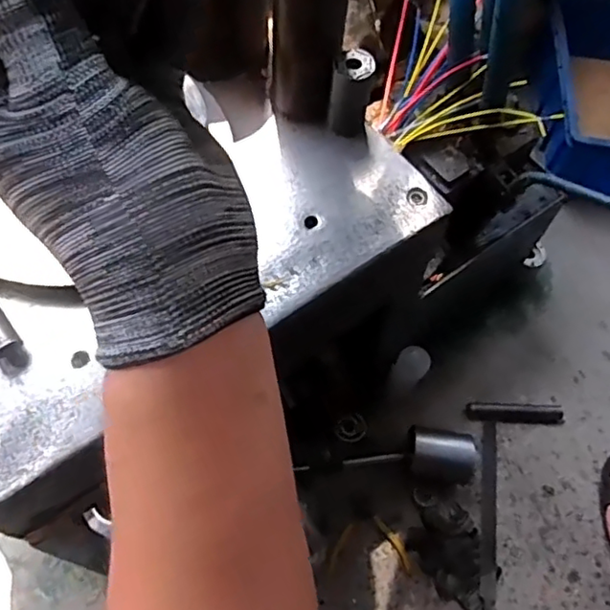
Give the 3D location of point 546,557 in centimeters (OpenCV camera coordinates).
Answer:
(33.2, 34.9, 84.9)

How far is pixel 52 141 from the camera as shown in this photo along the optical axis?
180mm

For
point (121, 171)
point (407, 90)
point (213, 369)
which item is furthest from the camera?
point (407, 90)

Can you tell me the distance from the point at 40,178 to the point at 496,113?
608 mm

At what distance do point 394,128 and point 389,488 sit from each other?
1.657 ft

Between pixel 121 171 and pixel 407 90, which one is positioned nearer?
pixel 121 171

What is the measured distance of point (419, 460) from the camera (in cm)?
84.8

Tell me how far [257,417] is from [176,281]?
7.0cm

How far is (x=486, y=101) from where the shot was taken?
66.6cm

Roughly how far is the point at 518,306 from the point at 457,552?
0.407 meters

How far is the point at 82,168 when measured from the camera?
0.180m

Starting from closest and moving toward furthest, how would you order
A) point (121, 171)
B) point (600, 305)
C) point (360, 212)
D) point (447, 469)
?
1. point (121, 171)
2. point (360, 212)
3. point (447, 469)
4. point (600, 305)

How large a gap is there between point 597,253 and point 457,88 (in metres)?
0.531

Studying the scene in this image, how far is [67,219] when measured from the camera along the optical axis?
0.186m

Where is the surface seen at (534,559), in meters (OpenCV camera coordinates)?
(0.316, 0.350, 0.847)

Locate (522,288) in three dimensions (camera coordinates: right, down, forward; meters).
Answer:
(0.360, -0.027, 1.021)

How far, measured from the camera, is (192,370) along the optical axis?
21.2 cm

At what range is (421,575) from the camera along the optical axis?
0.824m

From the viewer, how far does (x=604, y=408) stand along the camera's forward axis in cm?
96.0

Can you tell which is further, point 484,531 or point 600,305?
point 600,305

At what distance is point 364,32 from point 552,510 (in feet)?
2.288

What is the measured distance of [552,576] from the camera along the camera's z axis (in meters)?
0.836

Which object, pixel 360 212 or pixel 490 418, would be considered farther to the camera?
pixel 490 418
